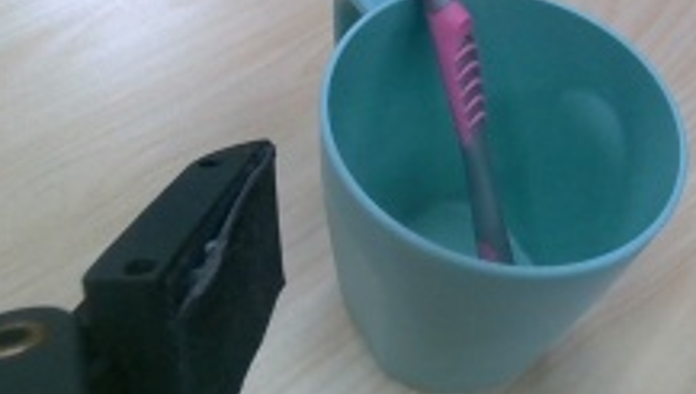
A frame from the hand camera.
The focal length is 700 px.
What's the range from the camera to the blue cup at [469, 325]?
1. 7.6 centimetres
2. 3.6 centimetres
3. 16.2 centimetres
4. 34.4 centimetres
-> 3
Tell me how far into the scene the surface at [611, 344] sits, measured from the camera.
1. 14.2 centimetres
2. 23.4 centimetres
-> 2
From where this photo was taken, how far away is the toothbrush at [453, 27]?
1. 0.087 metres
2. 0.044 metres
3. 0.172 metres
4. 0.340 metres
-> 3
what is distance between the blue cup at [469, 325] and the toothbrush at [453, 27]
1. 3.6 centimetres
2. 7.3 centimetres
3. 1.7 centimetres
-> 2
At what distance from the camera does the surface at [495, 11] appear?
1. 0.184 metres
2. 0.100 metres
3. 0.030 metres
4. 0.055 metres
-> 1
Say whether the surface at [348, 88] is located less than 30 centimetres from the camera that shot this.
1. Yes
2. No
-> 1
